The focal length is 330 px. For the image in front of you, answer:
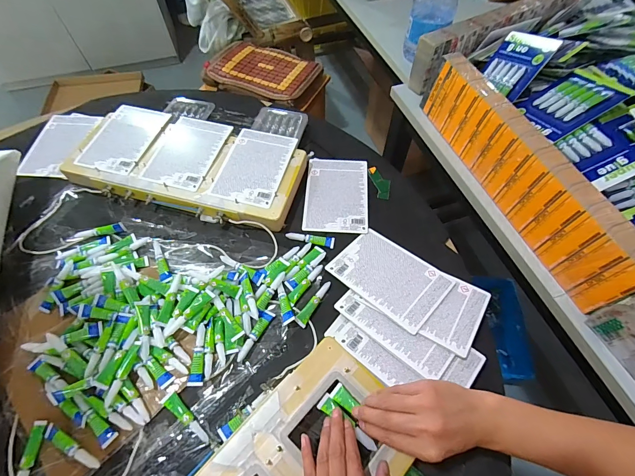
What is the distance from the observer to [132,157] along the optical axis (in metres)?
0.604

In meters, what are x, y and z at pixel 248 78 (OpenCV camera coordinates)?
(-0.222, -0.511, 1.046)

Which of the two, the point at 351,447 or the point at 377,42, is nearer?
the point at 351,447

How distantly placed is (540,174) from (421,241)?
0.208 meters

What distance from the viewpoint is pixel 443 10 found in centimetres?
76.0

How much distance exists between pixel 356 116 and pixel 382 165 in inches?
51.63

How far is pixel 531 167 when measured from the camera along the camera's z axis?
0.527 m

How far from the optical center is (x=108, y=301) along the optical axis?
1.540ft

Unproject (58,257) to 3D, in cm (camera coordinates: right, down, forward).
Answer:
(-42.7, 3.3, 53.7)

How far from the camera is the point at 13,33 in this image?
69.36 inches

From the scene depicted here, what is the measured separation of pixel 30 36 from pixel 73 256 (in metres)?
2.075

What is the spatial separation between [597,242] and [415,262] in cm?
24.5

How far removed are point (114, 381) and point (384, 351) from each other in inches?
14.07

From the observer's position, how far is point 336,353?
434 mm

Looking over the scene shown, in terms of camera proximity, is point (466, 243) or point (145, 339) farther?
point (466, 243)

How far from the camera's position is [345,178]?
62.8 cm

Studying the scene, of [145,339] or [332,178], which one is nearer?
[145,339]

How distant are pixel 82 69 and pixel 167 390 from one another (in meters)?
2.304

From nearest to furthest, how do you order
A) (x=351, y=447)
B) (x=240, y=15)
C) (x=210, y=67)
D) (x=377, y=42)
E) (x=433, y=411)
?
1. (x=433, y=411)
2. (x=351, y=447)
3. (x=377, y=42)
4. (x=210, y=67)
5. (x=240, y=15)

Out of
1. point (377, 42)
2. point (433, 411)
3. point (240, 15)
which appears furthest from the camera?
point (240, 15)

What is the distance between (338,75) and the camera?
2.133m

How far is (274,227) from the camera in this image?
0.556 m

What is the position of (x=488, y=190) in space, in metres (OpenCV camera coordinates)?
(0.323, -0.090, 0.617)
